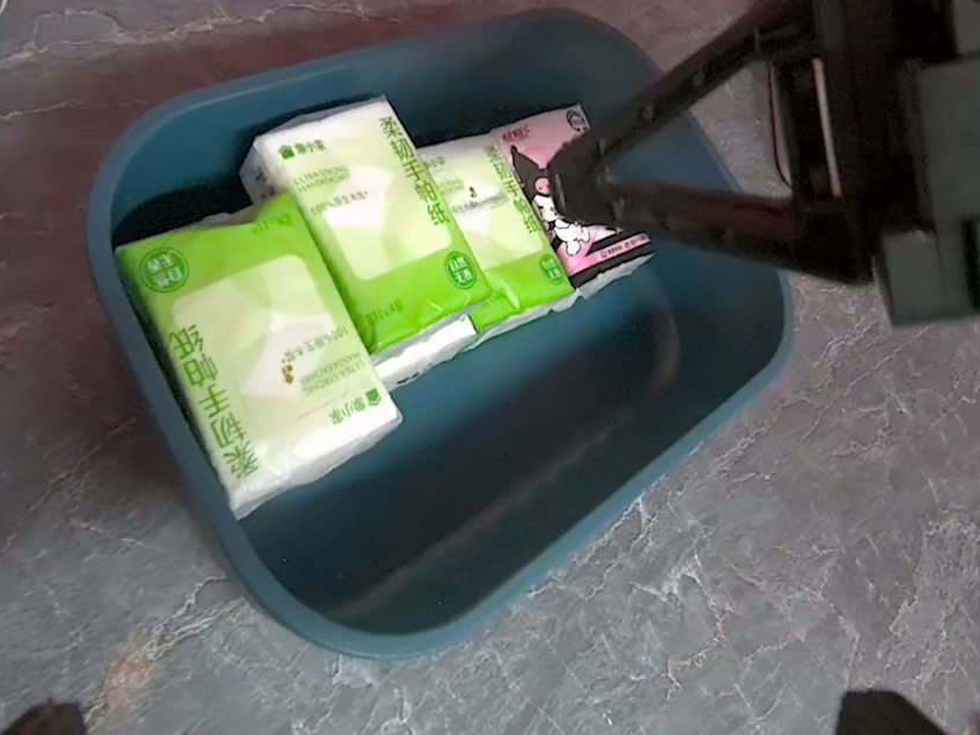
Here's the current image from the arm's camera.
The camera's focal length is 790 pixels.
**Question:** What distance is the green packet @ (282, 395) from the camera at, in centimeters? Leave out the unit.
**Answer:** 21.2

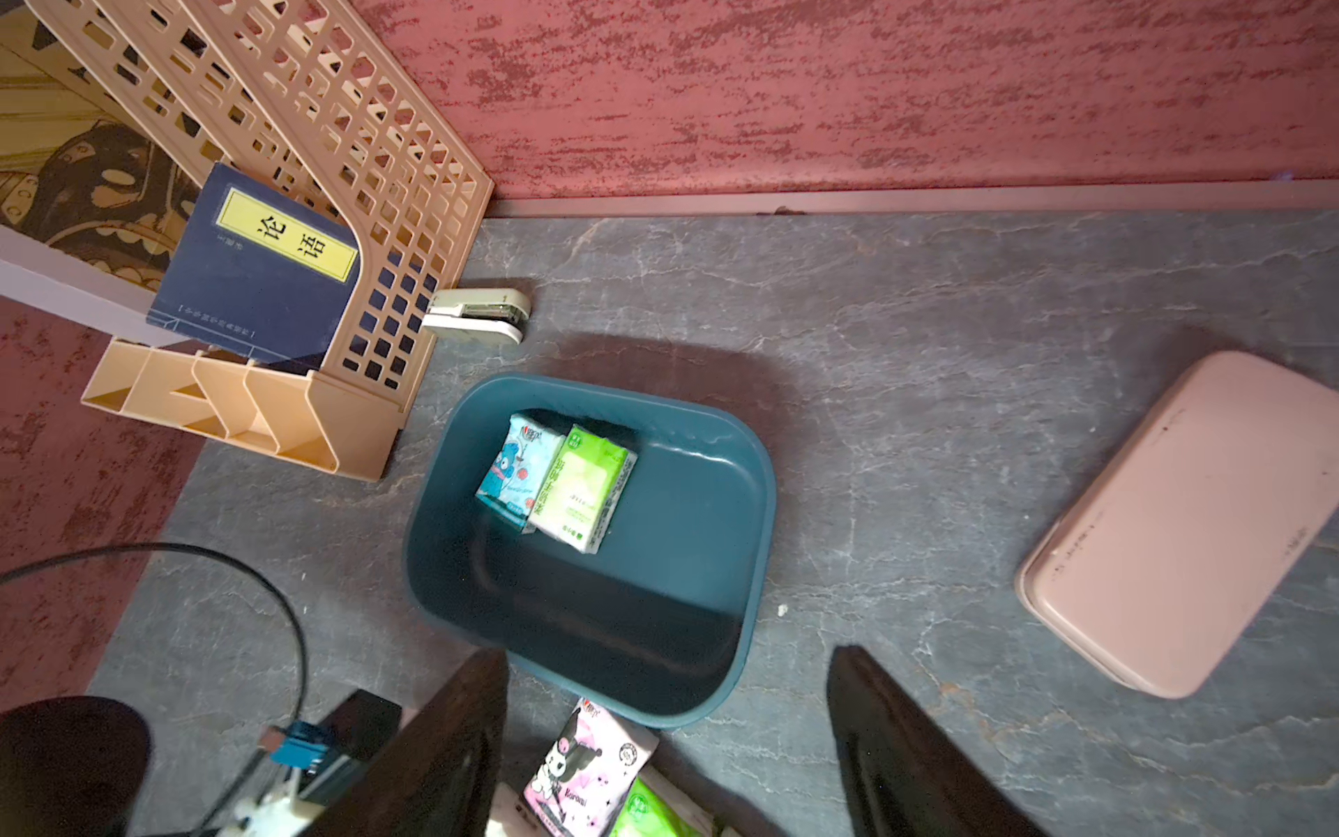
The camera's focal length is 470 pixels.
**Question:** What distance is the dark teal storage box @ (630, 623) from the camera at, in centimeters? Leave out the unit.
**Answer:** 32.3

